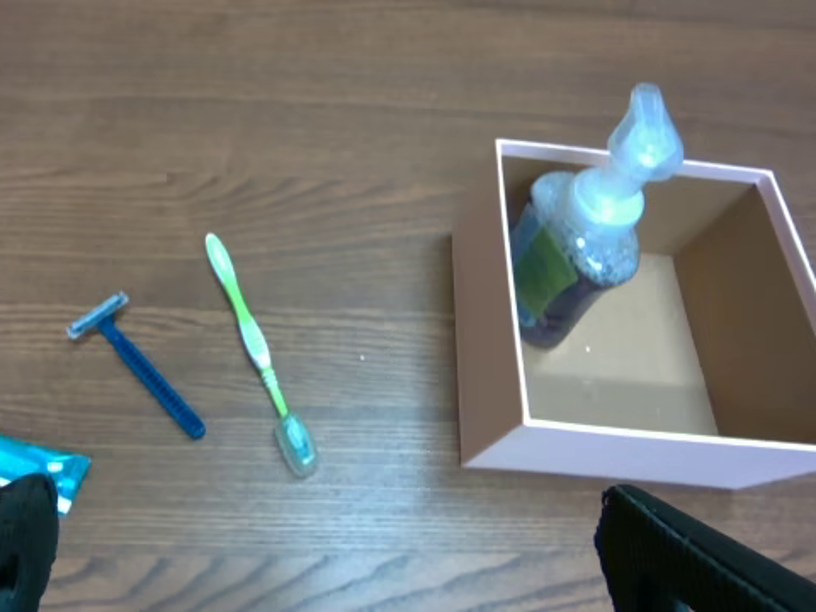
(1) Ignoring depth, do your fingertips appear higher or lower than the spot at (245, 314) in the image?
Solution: lower
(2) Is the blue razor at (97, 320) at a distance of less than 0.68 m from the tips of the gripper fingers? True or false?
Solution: true
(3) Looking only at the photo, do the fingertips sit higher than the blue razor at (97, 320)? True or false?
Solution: false
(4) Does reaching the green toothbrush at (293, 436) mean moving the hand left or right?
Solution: left
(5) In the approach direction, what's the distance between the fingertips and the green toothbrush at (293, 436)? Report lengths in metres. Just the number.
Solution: 0.193
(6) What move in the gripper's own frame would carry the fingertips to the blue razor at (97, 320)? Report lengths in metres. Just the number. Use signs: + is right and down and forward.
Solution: -0.154, 0.095, 0.251
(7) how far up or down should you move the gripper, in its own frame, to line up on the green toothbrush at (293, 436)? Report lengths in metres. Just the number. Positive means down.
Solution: 0.142
